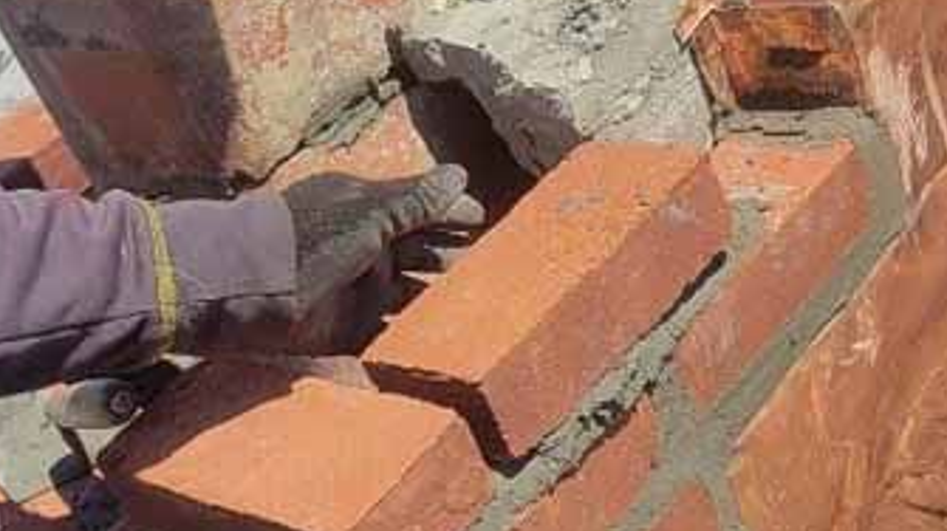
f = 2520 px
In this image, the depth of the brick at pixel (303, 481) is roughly 109.1 centimetres.
